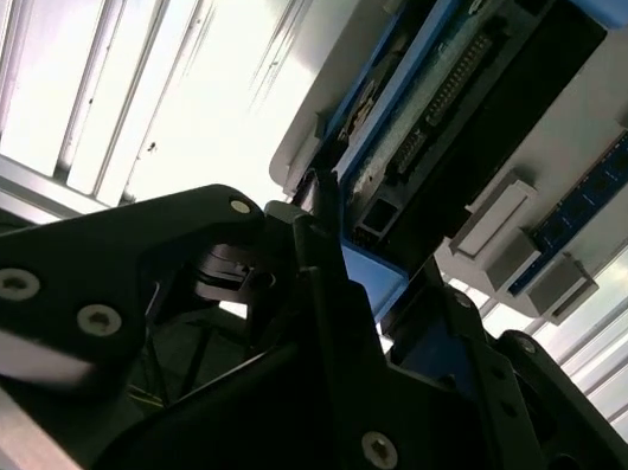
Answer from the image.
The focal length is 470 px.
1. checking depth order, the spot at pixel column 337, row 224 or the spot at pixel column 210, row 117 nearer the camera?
The spot at pixel column 337, row 224.
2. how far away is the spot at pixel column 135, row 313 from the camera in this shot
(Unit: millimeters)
~70 mm.
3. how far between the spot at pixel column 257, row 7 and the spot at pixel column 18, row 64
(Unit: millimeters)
~131 mm.
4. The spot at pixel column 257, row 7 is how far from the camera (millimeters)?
~234 mm.
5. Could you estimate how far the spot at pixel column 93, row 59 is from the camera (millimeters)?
~251 mm.
